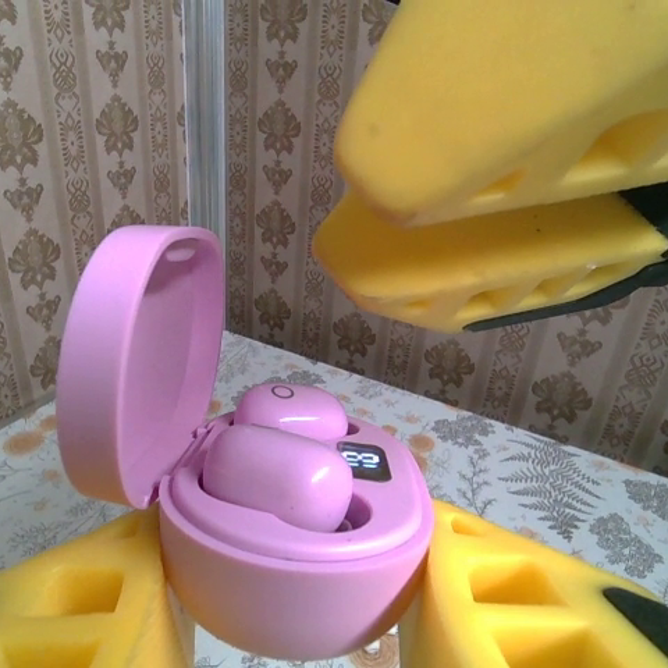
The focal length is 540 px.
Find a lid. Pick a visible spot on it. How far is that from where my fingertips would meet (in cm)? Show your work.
Where the fingertips would meet: pixel (293, 533), depth: about 9.4 cm
Lid: pixel (134, 298), depth: about 6.0 cm
Ahead = object depth - fingertip depth = 6.0 - 9.4 = -3.4 cm
Right of the fingertips: about -1.8 cm
Down from the fingertips: about -3.8 cm
Total distance = sqrt(ahead^2 + right^2 + down^2) = sqrt((-3.4)^2 + (-1.8)^2 + (-3.8)^2) = 5.4 cm
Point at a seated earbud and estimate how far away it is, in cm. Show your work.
Position in the image: (265, 469)
Edges: (207, 450), (351, 498)
Span in pixels = sqrt((351 - 207)^2 + (498 - 450)^2) = 152 px
Physical span: about 2.0 cm
Depth = focal length * physical span / span in pixels = 540 * 2.0 / 152 = 7.1 cm
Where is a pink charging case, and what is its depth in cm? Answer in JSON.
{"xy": [280, 590], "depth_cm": 6.1}
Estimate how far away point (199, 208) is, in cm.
82.5
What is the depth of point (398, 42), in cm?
6.3
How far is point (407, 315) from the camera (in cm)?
9.3
